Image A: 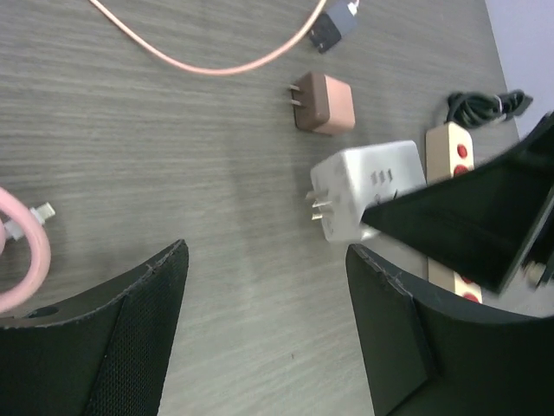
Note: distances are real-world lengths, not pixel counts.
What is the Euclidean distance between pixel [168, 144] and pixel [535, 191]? 7.7 in
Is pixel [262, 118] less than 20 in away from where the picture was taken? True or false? true
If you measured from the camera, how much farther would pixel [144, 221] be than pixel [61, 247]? 1.0 in
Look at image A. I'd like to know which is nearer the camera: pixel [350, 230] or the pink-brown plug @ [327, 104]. pixel [350, 230]
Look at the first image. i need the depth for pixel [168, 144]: 8.3 in
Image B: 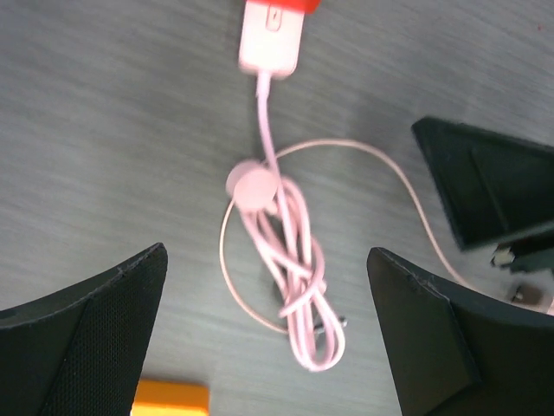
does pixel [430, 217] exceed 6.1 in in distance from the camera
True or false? true
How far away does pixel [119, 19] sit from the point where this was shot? 10.0 in
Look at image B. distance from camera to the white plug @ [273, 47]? 9.9 in
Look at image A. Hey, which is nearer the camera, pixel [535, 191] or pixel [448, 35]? pixel [535, 191]
